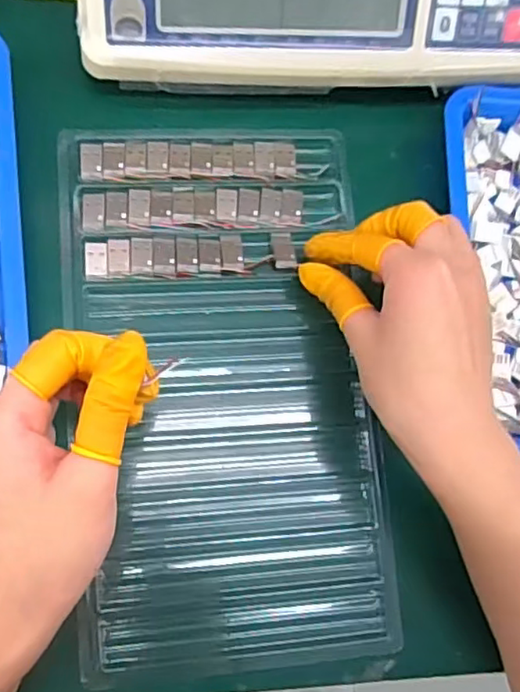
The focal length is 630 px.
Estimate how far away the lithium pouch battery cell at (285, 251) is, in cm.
35.4
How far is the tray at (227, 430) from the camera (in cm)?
34.4
